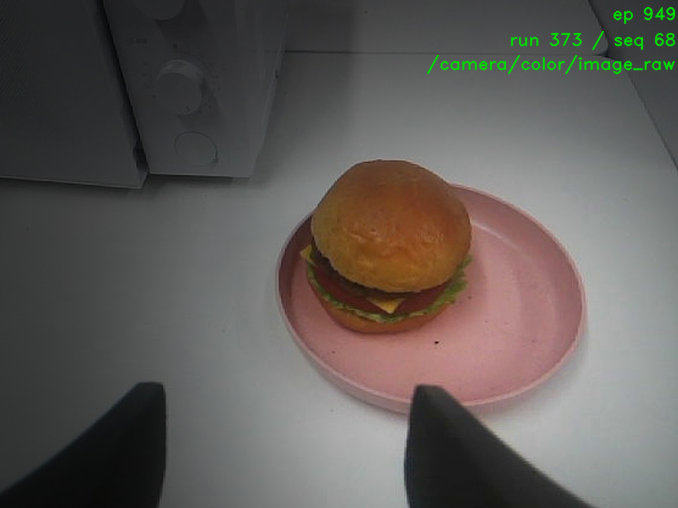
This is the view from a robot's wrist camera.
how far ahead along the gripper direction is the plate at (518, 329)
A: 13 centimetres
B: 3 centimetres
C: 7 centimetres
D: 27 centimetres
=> D
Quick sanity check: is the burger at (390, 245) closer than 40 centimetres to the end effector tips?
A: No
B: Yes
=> B
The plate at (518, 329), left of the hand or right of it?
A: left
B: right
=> B
